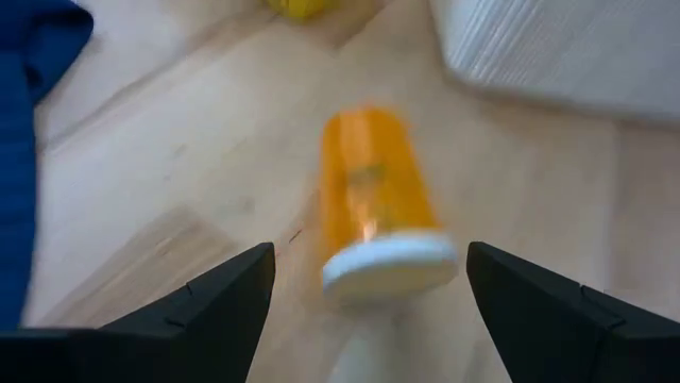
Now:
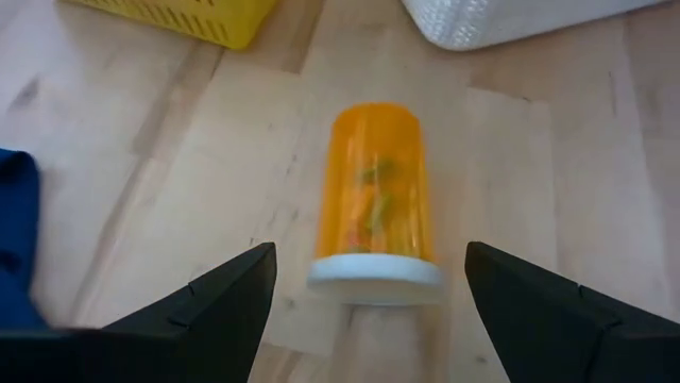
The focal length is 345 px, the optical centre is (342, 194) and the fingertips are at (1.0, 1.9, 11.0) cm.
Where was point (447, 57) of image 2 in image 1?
[460, 89]
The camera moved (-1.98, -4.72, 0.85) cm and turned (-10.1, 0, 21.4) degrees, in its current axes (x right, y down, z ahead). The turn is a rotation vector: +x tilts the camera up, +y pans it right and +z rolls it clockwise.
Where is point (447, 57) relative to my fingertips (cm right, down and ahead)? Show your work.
In image 1: (460, 89)
Lens distortion: small
Without the rotation = (460, 89) rotated by (10.1, 0, -21.4) degrees = (408, -21)
Disparity in y = -21 - 57 = -78 px
Pixels from centre = -21 - 194 = -215 px
Depth = (focal length * move down - pixels from centre * move ahead) / disparity = (345 * (-4.72) - (-215) * 0.85) / (-78) = (-1628.4 - (-182.75)) / (-78) = -1445.65 / (-78) = 18.5 cm
Right of the camera = (x - centre x) * depth / focal length = (447 - 342) * 18.5 / 345 = 5.6 cm
Down from the camera = (y - centre y) * depth / focal length = (57 - 194) * 18.5 / 345 = -7.3 cm
Offset = (right, down, depth) - fingertips = (5.6, -7.3, 18.5) - (1.0, 1.9, 11.0) = (4.6, -9.2, 7.5) cm
If I closed now, would that point be between the fingertips? no
